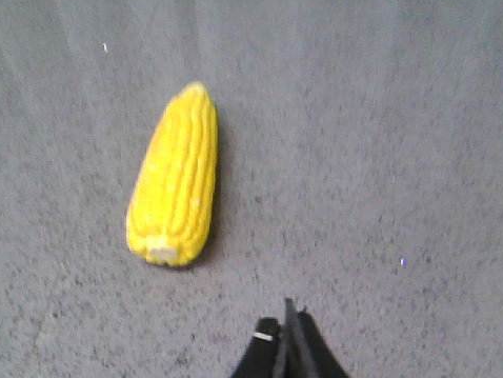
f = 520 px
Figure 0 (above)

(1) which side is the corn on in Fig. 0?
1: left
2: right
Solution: 1: left
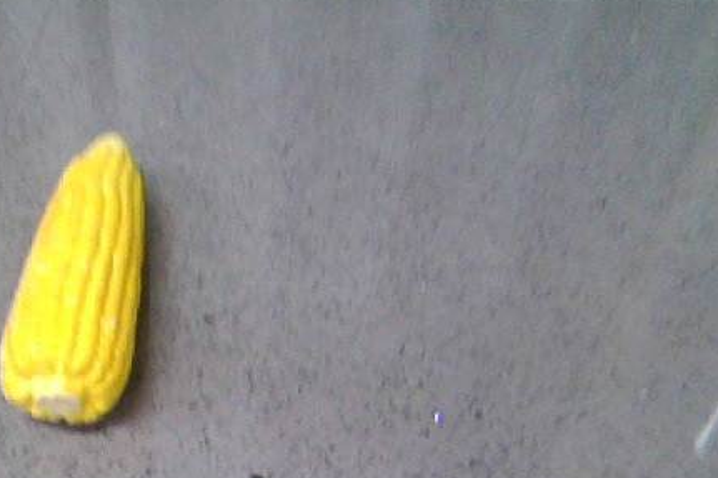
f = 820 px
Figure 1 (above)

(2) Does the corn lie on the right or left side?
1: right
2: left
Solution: 2: left
